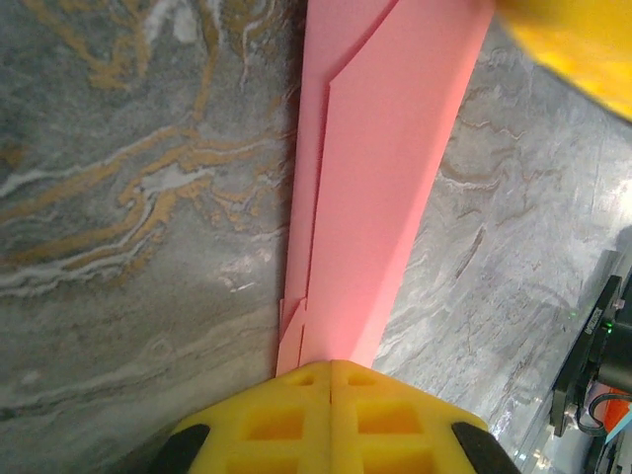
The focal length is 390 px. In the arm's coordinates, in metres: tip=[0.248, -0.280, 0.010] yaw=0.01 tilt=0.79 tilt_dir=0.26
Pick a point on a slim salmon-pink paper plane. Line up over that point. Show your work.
Slim salmon-pink paper plane: pixel (389, 63)
Going straight down, the gripper lands at: (320, 379)
Offset right in the picture ≈ 0.013 m
Offset up in the picture ≈ 0.072 m
Picture right, in the arm's axes = (cos(yaw), sin(yaw)) = (cos(0.01), sin(0.01)) = (1.000, 0.010)
Picture up, in the arm's axes = (-sin(yaw), cos(yaw)) = (-0.010, 1.000)
Move = offset right * picture right + offset up * picture up = 0.013 * (1.000, 0.010) + 0.072 * (-0.010, 1.000) = (0.012, 0.072) m
New position = tip + move = (0.248, -0.280) + (0.012, 0.072) = (0.260, -0.208) m
Distance to move = sqrt(0.012^2 + 0.072^2) = 0.073 m
Lined up to begin with (within 0.02 m)? 0.073 >= 0.02, so no
